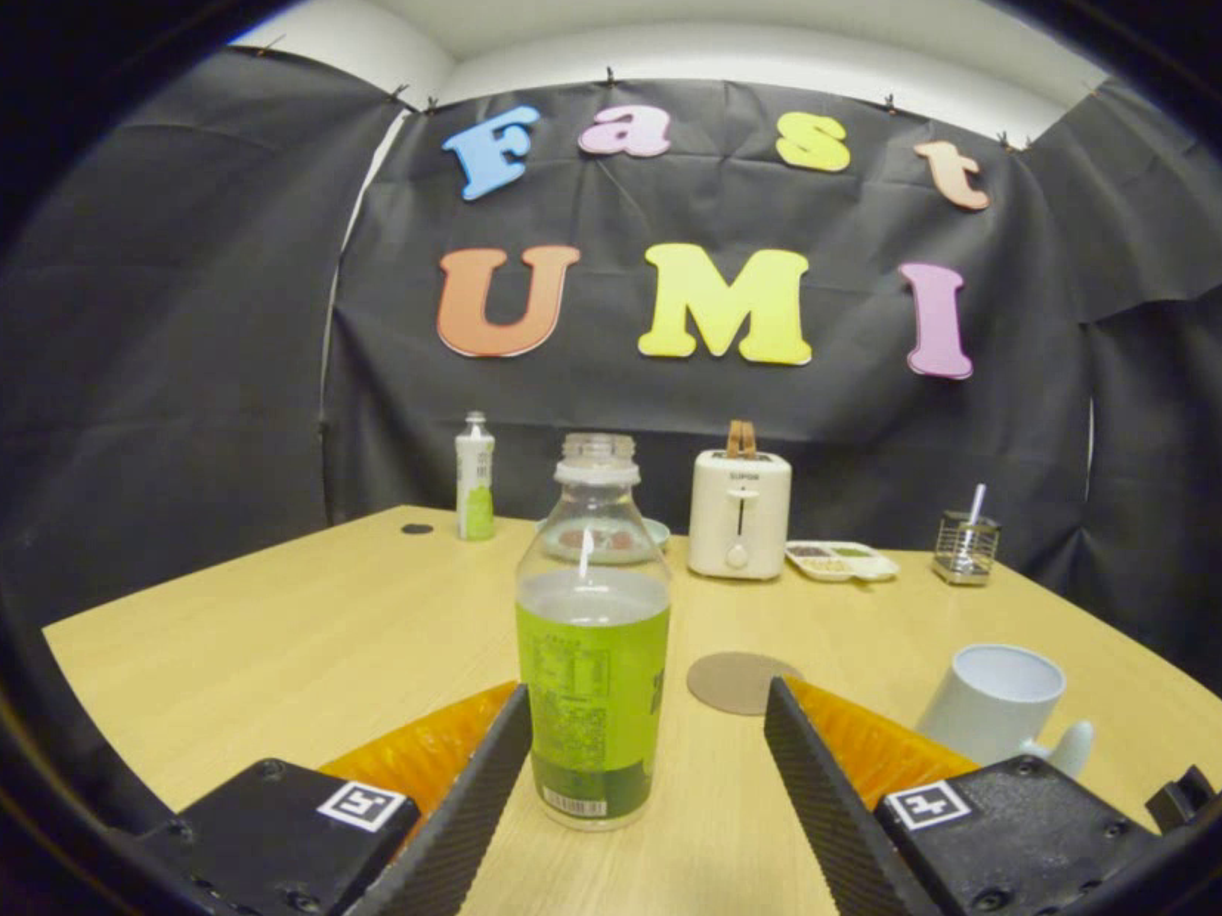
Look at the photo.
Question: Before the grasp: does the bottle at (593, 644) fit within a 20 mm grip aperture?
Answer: No.

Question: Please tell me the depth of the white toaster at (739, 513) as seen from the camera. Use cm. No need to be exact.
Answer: 57

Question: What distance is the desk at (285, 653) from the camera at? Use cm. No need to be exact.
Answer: 26

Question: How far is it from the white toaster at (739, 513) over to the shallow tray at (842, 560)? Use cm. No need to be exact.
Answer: 19

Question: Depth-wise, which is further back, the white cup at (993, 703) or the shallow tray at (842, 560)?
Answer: shallow tray

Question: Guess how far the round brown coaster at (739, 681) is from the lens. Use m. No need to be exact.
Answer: 0.34

